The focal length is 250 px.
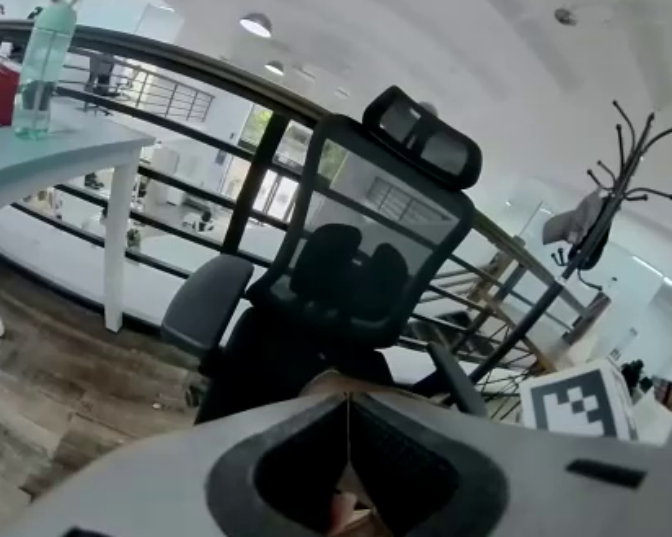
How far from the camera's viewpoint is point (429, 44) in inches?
113.59

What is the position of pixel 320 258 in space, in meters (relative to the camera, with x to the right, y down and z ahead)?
(-0.040, -0.025, 0.634)

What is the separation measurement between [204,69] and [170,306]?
70.6cm

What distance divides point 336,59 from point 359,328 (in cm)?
535.7

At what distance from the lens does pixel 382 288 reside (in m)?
0.685

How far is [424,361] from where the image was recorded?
149.9 centimetres

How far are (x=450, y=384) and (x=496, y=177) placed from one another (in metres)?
4.260

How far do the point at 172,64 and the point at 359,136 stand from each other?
2.017ft

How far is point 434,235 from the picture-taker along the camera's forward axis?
2.191ft

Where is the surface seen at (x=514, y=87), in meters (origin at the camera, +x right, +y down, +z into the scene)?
(2.668, -2.733, 2.684)

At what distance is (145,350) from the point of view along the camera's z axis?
799mm

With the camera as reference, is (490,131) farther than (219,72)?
Yes

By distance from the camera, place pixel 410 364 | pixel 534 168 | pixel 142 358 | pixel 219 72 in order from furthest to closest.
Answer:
pixel 534 168 > pixel 410 364 > pixel 142 358 > pixel 219 72

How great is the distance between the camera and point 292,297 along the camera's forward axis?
664 mm

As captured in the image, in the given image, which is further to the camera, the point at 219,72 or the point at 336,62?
the point at 336,62

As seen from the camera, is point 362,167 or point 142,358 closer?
point 362,167

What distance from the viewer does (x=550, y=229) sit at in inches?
26.03

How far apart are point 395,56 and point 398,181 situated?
181.12 inches

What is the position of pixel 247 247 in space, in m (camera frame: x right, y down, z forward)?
(-0.348, -0.083, 0.933)

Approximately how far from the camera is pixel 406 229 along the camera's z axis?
0.653 meters

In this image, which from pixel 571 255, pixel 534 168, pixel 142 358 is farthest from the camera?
pixel 534 168

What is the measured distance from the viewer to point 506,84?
273.0cm

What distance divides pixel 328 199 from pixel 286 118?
0.324m
